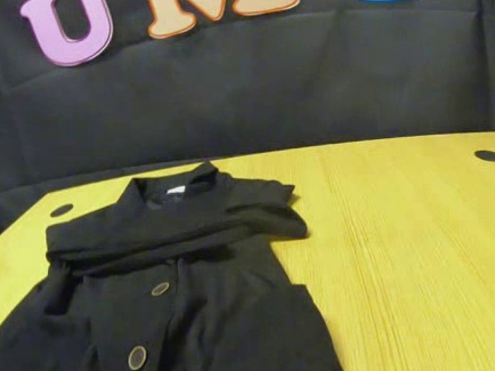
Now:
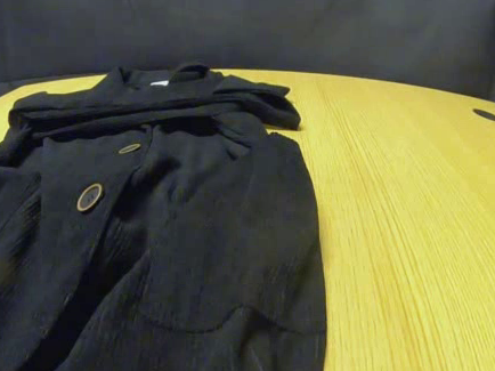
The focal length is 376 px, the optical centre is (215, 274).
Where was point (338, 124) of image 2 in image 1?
[343, 218]
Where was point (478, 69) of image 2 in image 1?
[472, 100]
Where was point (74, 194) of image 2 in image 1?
[124, 353]
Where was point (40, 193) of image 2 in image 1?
[94, 345]
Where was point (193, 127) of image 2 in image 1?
[212, 254]
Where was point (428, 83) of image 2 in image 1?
[427, 127]
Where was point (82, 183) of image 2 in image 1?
[127, 343]
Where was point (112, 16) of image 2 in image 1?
[115, 111]
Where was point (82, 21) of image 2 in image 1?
[89, 118]
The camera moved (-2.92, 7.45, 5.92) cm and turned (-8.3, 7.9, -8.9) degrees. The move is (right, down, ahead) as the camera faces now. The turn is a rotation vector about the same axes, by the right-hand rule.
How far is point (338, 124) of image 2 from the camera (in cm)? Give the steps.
Match in image 1: (343, 218)
Lens distortion: too large to triangulate
Depth by eye ≈ 39.5 cm
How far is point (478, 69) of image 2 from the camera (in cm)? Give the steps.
Match in image 1: (472, 100)
Lens distortion: too large to triangulate
Depth by eye ≈ 54.9 cm
